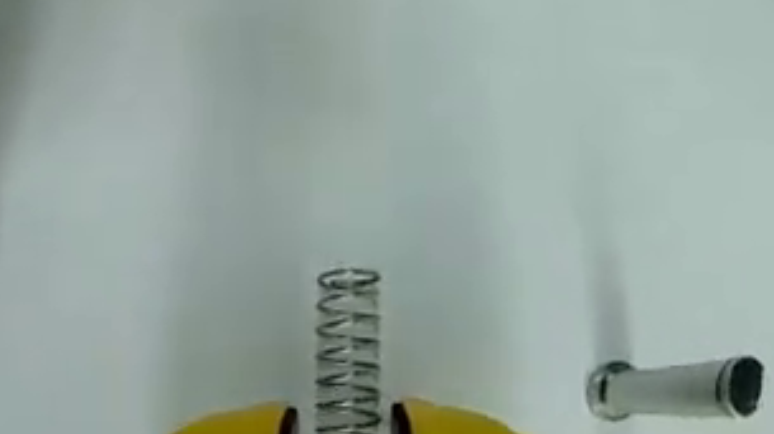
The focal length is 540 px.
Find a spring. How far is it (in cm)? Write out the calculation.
Pixel: (346, 308)
Edge pixels: (315, 374), (379, 374)
Apparent size = 379 - 315 = 64 px
Real size ≈ 1.5 cm
Distance = focal length · real size / apparent size = 540 · 1.5 / 64 = 12.7 cm
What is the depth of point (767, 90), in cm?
15.1
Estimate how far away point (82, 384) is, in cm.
12.5
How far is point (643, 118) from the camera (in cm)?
14.8
